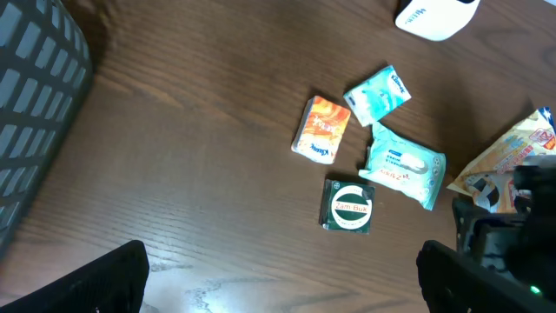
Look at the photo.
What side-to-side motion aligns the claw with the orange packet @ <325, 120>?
6cm to the right

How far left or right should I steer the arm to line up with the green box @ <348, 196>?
9cm to the right

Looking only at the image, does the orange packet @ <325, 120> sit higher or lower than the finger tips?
Higher

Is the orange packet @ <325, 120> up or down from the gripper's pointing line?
Down

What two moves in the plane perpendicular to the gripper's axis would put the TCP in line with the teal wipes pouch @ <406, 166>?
17cm to the right, 10cm down

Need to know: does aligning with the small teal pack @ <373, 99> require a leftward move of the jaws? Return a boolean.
False

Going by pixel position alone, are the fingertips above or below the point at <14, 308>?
Above

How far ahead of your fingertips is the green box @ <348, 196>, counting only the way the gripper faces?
About 23cm

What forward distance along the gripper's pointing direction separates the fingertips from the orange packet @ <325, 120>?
About 26cm

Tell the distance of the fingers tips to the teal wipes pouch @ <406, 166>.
About 32cm

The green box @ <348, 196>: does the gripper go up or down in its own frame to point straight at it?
Down

